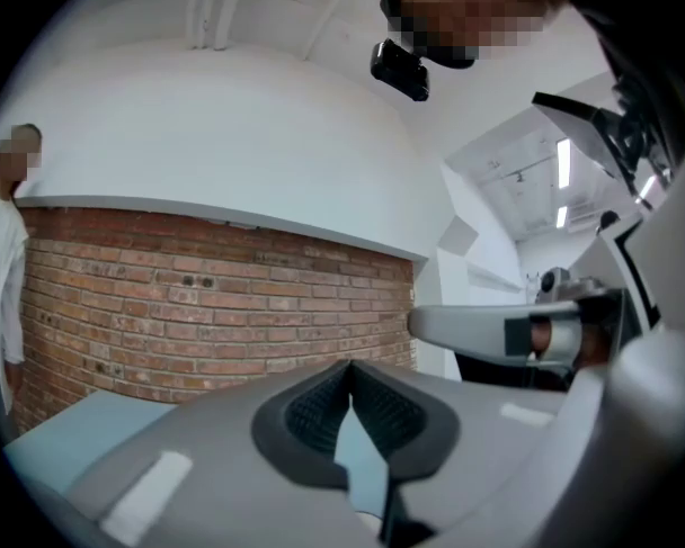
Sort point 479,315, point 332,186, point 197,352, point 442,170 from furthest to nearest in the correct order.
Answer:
1. point 442,170
2. point 332,186
3. point 197,352
4. point 479,315

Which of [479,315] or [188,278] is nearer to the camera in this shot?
[479,315]

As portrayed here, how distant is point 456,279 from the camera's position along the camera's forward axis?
37.19 inches

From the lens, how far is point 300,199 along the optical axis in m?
0.584

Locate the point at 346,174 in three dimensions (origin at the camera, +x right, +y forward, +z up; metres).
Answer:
(0.018, 0.720, 0.459)

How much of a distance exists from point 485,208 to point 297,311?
10.430 ft

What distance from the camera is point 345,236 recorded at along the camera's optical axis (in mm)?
682

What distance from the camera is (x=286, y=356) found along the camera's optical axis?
58.0 cm

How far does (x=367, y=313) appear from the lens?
0.795 metres

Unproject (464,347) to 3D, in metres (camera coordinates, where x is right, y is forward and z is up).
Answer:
(0.069, 0.080, -0.042)

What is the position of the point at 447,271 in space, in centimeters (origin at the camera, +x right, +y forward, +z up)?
(62.1, 90.8, 1.3)

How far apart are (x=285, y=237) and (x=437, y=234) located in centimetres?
80.5

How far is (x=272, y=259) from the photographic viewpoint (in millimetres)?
626

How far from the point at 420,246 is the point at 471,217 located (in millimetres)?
463

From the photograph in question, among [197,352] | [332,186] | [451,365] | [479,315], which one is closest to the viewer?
[479,315]

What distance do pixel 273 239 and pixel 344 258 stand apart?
1.070 ft

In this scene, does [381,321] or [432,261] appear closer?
[381,321]

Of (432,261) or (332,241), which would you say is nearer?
(332,241)

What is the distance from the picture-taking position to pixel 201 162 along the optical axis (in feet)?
1.371

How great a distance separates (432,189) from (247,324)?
3.899 ft

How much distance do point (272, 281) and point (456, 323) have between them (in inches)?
24.45

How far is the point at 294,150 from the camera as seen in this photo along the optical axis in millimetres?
607

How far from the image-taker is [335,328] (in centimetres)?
69.8
